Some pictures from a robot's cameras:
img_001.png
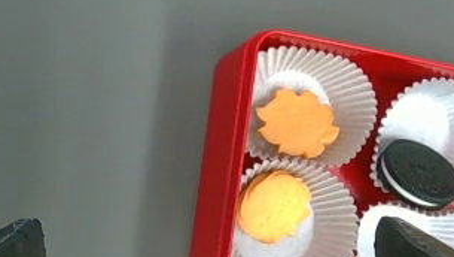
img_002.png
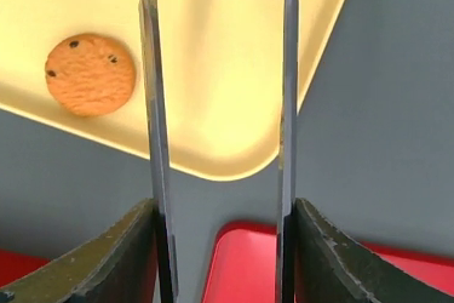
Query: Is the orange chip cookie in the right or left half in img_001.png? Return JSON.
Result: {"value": "right"}
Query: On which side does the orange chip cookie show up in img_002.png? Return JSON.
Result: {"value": "left"}
